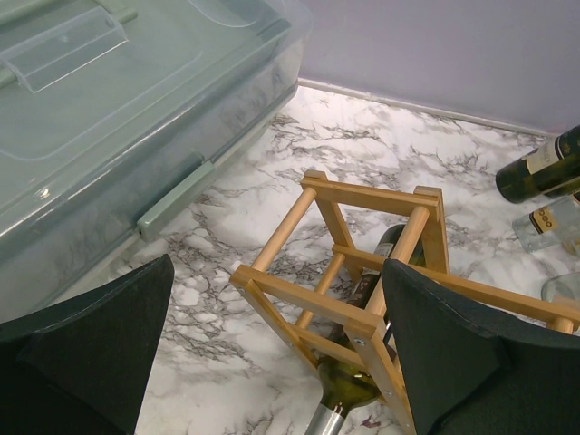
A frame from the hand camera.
approach-axis distance from fingertips to the wine rack at x=365, y=328	8 mm
the plastic box at x=131, y=99 depth value	248 mm
the wine rack at x=365, y=328 L/R of the gripper	right
required lateral move for the plastic box at x=131, y=99	left
